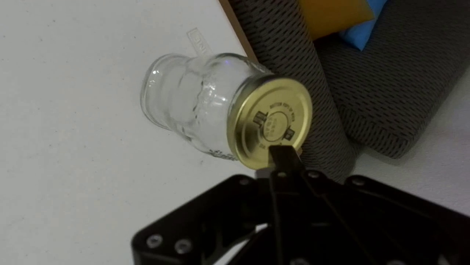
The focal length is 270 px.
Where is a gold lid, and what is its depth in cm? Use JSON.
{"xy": [270, 115], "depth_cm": 17.3}
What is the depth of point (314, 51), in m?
0.53
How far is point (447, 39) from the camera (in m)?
0.67
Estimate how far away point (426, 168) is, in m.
0.67
